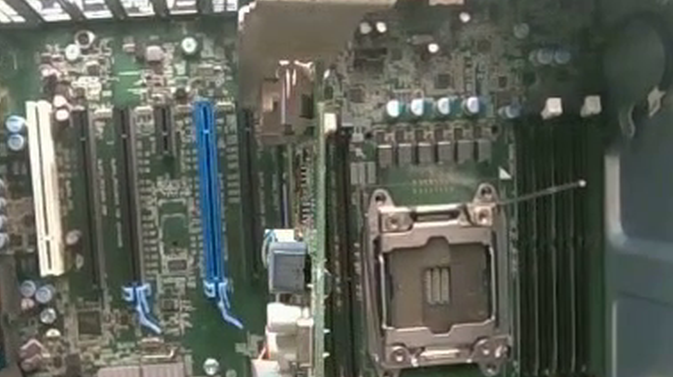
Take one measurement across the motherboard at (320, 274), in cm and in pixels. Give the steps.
Actual size ≈ 30.8 cm
Endpoints: (13, 319), (600, 233)
Size in the image = √((600 − 13)² + (319 − 233)²) = 593 px
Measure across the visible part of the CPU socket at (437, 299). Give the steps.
Actual size ≈ 8.4 cm
Endpoints: (433, 206), (441, 365)
Size in the image = √((441 − 433)² + (365 − 206)²) = 159 px
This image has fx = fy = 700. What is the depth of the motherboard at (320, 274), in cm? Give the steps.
Depth = focal length × actual size / size in the image = 700 × 30.8 / 593 = 36.4 cm
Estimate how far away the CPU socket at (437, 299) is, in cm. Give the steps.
Depth = focal length × actual size / size in the image = 700 × 8.4 / 159 = 37.0 cm
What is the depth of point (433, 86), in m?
0.358
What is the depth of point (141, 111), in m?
0.353
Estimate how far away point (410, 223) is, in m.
0.362
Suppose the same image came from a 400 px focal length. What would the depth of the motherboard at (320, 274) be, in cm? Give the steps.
Depth = focal length × actual size / size in the image = 400 × 30.8 / 593 = 20.8 cm
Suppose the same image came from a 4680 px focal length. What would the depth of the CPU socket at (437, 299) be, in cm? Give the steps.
Depth = focal length × actual size / size in the image = 4680 × 8.4 / 159 = 247.2 cm
